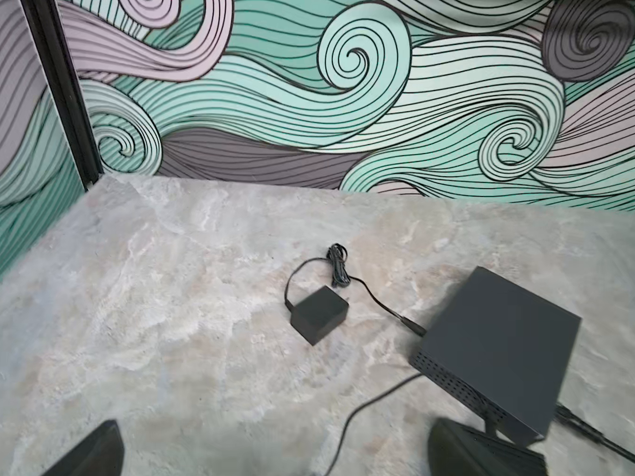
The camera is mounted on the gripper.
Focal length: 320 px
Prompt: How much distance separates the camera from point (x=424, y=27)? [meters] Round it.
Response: 0.48

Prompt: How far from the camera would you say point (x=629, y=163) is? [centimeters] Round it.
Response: 62

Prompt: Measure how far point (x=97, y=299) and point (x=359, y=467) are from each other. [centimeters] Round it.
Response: 29

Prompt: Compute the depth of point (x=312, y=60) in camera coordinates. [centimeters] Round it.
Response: 49

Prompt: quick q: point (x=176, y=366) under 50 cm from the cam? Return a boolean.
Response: True

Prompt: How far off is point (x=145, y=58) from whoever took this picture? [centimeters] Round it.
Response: 46

